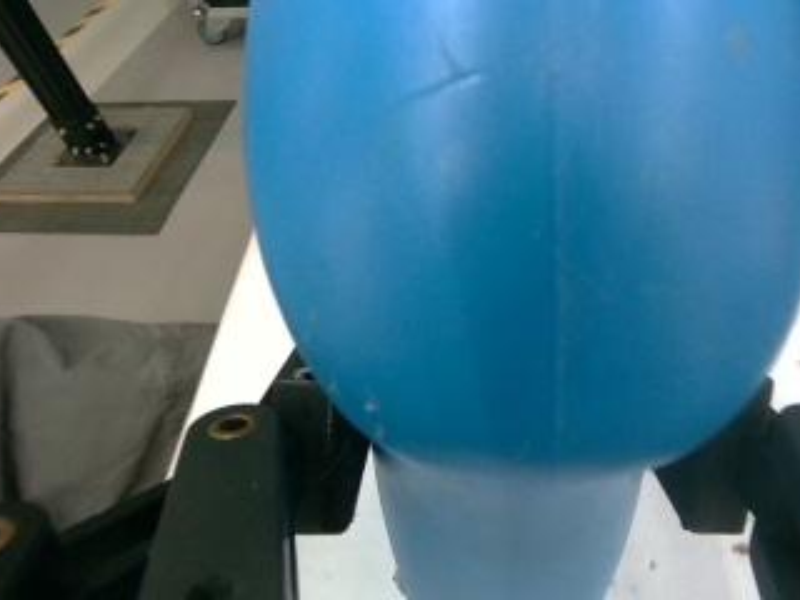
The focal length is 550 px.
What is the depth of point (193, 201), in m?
1.43
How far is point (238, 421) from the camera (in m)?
0.07
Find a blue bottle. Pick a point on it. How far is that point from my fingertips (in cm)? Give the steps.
Where the fingertips would meet: at (492, 331), depth ~ 11.2 cm
Blue bottle: at (533, 161), depth ~ 4.6 cm
Forward = object depth - fingertip depth = 4.6 - 11.2 = -6.6 cm
Right of the fingertips ~ -0.2 cm
Down from the fingertips ~ -1.8 cm
Distance = sqrt(forward**2 + right**2 + down**2) = sqrt((-6.6)**2 + (-0.2)**2 + (-1.8)**2) = 6.8 cm
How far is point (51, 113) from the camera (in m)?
1.47
